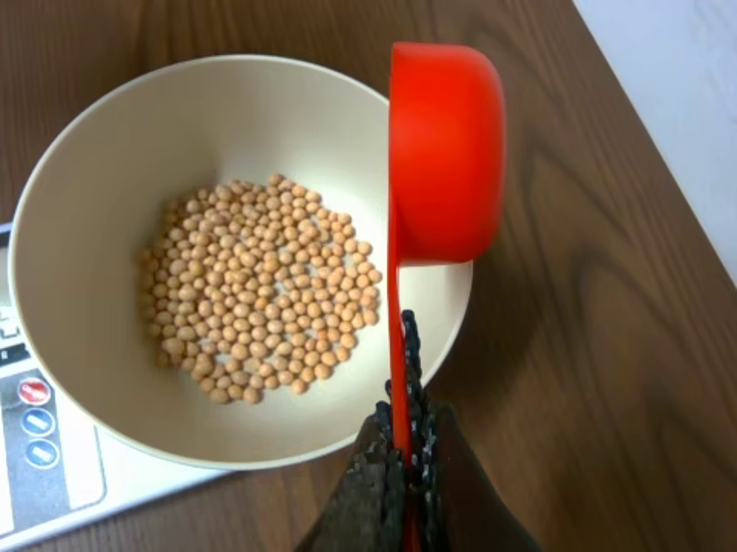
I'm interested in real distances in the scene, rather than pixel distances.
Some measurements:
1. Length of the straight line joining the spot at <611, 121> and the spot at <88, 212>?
36.1 centimeters
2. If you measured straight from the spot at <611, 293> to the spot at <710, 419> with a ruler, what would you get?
9.9 centimeters
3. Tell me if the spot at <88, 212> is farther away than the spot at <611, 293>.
No
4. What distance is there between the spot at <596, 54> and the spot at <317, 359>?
34.9 centimeters
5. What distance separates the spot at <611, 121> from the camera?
37.8 centimeters
